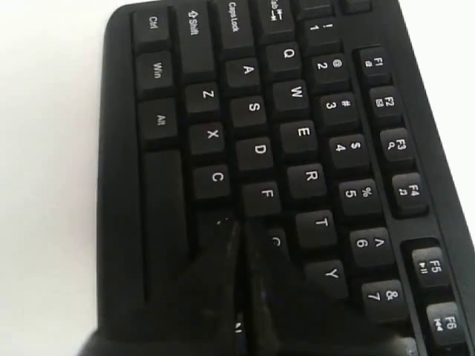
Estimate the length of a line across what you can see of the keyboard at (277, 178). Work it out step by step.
True span ≈ 14.6 cm
Edge pixels: (99, 178), (450, 178)
Apparent span = 450 − 99 = 351 px
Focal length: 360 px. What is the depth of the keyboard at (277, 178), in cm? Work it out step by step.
Depth = focal length × true span ÷ apparent span = 360 × 14.6 ÷ 351 = 15.0 cm
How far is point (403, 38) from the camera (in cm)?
16.7
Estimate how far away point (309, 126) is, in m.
0.15
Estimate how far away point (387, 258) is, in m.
0.14
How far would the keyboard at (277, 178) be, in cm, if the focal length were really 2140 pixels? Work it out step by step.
Depth = focal length × true span ÷ apparent span = 2140 × 14.6 ÷ 351 = 89.0 cm
